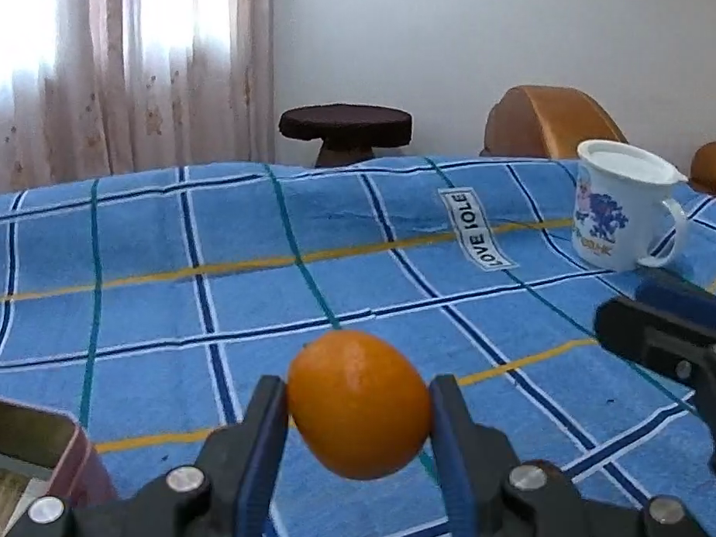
When you look at this photo, can you tell me which of the two, the white mug or the orange located at (359, 405), is positioned farther away from the camera that took it?
[A] the white mug [B] the orange
A
Judging by the image, how wide do you think the orange located at (359, 405) is?
[A] 5.1 cm [B] 3.2 cm
B
